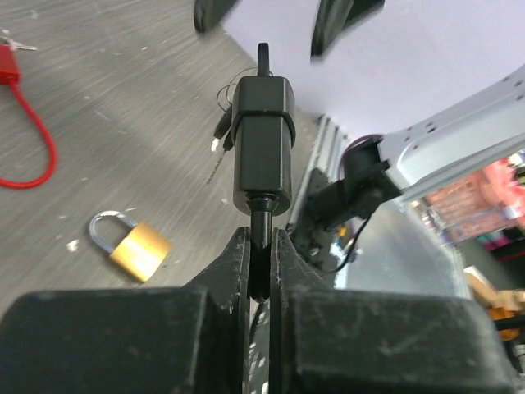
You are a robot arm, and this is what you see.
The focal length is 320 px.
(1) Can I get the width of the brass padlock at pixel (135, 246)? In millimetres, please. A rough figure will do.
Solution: 42 millimetres
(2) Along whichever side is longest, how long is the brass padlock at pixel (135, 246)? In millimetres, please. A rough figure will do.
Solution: 76 millimetres
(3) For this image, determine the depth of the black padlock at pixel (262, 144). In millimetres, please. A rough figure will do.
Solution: 127 millimetres
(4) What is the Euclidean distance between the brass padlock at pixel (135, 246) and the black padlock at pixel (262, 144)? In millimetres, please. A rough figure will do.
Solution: 207 millimetres
